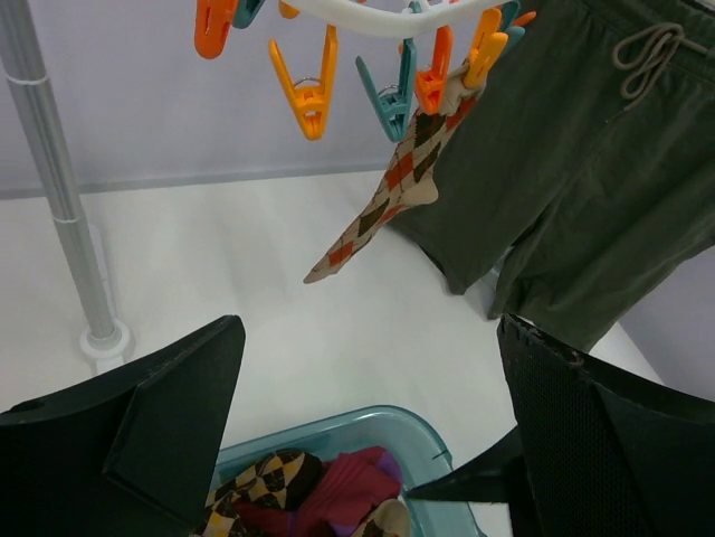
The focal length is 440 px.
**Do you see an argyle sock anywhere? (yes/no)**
Yes.

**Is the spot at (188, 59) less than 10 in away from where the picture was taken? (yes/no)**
No.

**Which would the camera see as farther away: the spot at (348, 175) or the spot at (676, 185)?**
The spot at (348, 175).

